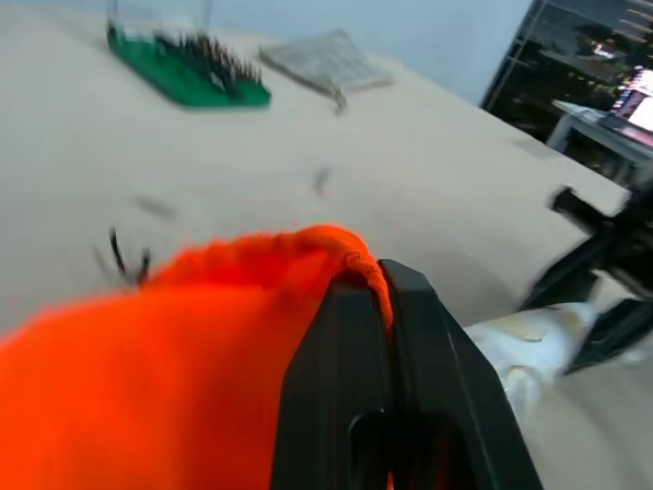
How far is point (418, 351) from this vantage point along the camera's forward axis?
2.56 inches

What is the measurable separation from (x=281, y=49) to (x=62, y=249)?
0.452 metres

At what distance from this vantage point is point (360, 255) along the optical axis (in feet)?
0.289

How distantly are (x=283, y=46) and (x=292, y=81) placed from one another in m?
0.070

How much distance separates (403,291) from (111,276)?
0.168 m

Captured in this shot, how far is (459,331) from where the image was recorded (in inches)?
2.73

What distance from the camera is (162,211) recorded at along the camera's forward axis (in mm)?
252

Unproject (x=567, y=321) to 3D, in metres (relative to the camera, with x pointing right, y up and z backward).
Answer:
(0.090, -0.029, -0.161)

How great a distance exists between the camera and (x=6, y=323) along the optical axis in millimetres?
164

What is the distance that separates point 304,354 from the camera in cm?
6.7

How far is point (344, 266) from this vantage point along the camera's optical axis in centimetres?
9.3

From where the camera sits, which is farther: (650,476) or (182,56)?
(182,56)

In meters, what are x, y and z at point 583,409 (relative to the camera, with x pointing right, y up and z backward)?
(0.136, -0.088, -0.226)

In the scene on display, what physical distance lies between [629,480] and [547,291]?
0.326 feet

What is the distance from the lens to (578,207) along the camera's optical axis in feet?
0.714

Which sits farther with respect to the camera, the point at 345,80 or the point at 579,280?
the point at 345,80

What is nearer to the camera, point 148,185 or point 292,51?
point 148,185

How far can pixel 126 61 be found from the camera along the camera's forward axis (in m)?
0.427

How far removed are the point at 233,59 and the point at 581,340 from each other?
416 millimetres

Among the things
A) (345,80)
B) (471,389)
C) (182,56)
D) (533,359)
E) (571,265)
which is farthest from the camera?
(345,80)

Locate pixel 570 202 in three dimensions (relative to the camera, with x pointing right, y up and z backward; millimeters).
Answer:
(127, 22, -222)

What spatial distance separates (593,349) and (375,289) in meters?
0.129

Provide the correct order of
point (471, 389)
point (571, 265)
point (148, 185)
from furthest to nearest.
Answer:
point (148, 185)
point (571, 265)
point (471, 389)
